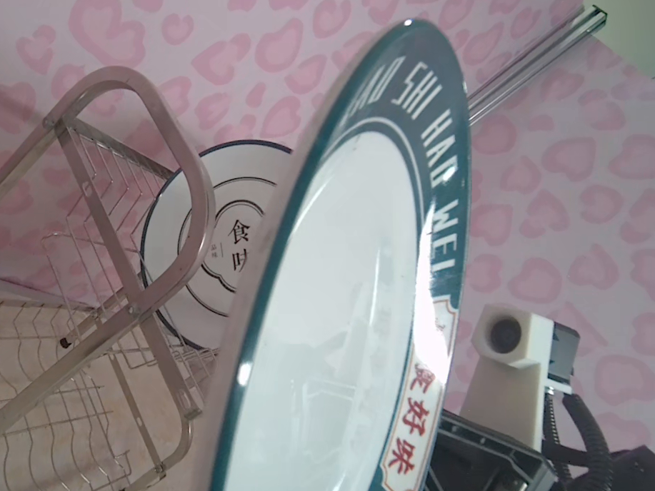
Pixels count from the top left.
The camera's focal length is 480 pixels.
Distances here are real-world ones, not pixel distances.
### What's the distance between pixel <368, 157> and pixel <603, 250>? No need to be exact. Tell me briefly.
Approximately 82 cm.

### Could you estimate how much farther pixel <143, 451> is from the camera than pixel <368, 157>? No need to be exact. Answer in a sentence.
Pixel <143, 451> is farther by 54 cm.

### Looking at this photo, what's the depth of pixel <603, 250>? No need to be exact. Tell me briefly.
89 cm.

